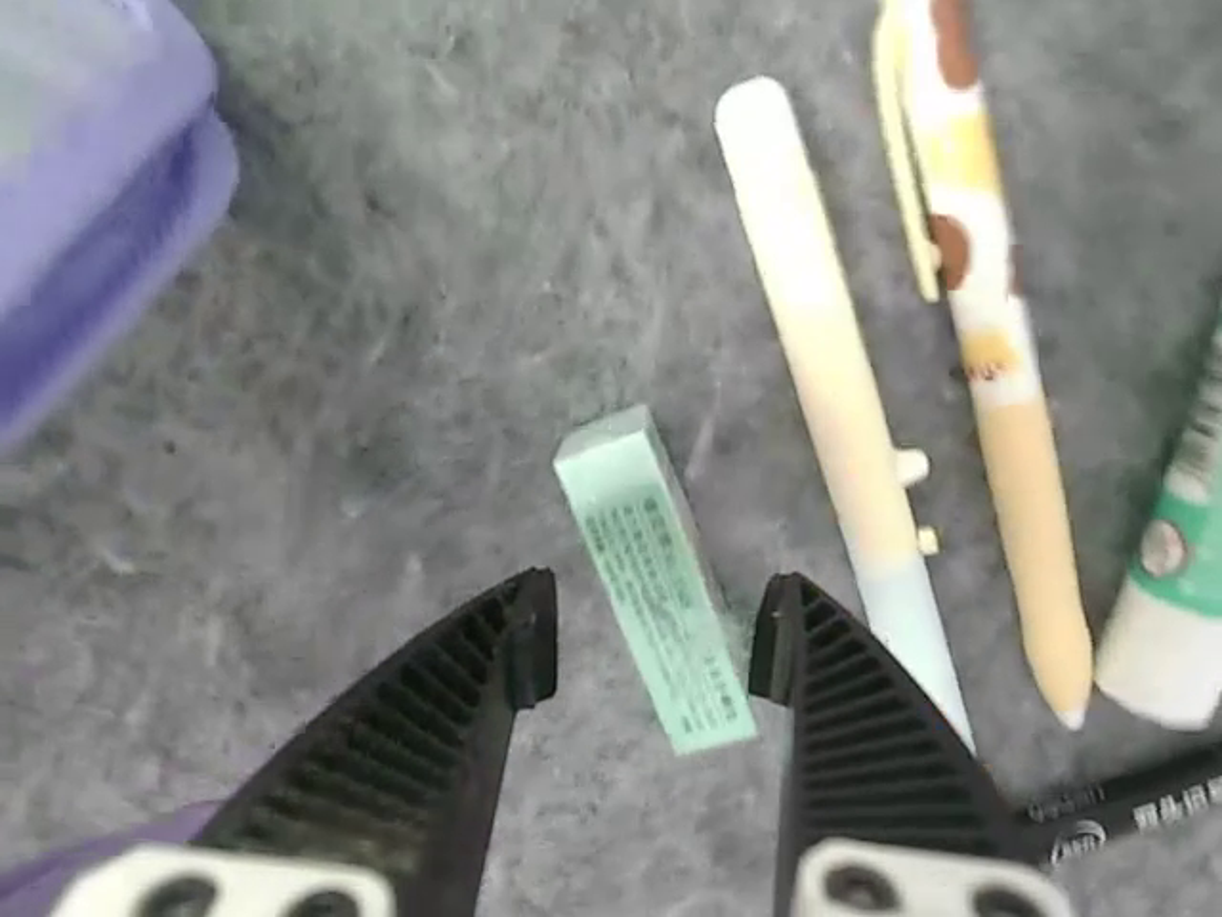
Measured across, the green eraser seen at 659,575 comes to 1.6 centimetres.
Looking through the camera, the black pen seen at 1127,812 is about 16.8 centimetres away.
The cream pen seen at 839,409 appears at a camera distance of 14.1 centimetres.
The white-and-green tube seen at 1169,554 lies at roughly 14.6 centimetres from the camera.
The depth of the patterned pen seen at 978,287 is 13.5 centimetres.
